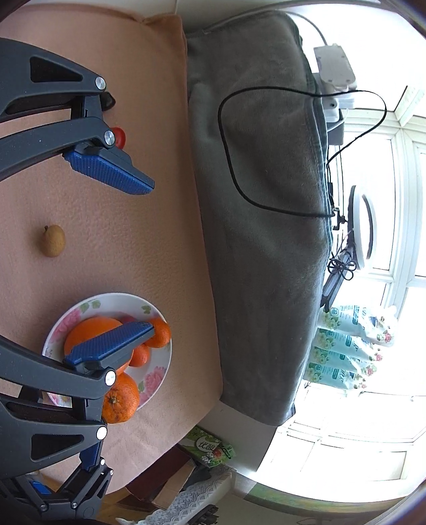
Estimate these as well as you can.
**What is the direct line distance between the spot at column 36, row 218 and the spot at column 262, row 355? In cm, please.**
38.5 centimetres

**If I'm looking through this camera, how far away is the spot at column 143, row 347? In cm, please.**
22.4 centimetres

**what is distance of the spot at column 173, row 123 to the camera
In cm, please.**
25.0 centimetres

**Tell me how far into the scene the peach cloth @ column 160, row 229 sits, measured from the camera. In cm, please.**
26.9 centimetres

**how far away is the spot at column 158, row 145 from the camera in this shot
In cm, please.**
24.1 centimetres

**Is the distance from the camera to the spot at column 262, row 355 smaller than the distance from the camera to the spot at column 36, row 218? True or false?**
false

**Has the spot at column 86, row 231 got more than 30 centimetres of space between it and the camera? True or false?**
false

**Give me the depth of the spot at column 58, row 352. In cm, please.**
15.3 centimetres

